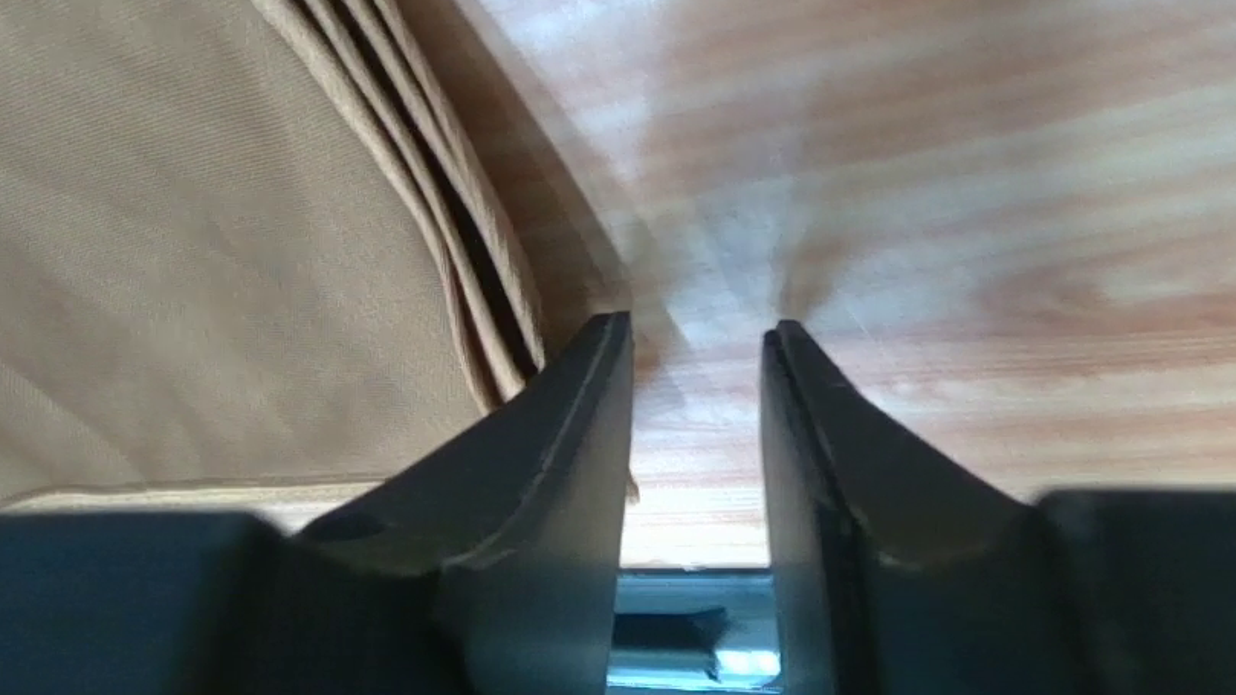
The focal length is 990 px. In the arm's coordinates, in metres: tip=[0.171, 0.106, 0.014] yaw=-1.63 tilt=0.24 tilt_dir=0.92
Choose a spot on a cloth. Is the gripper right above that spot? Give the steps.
Cloth: pixel (129, 268)
Spot straight below the gripper: (700, 307)
Offset right in the image: about -0.112 m
Offset up in the image: about -0.017 m (measured in the arm's xy plane; from this camera angle, the point appears above the landing spot)
Image right, in the arm's axes = (cos(yaw), sin(yaw)) = (cos(-1.63), sin(-1.63)) = (-0.059, -0.998)
Image up, in the arm's axes = (-sin(yaw), cos(yaw)) = (0.998, -0.059)
Move = offset right * image right + offset up * image up = -0.112 * (-0.059, -0.998) + (-0.017) * (0.998, -0.059) = (-0.010, 0.113) m
Target = tip + move = (0.171, 0.106) + (-0.010, 0.113) = (0.161, 0.219) m
Length of the move = sqrt((-0.010)^2 + 0.113^2) = 0.113 m
Lined up (within 0.02 m)? 0.113 >= 0.02, so no
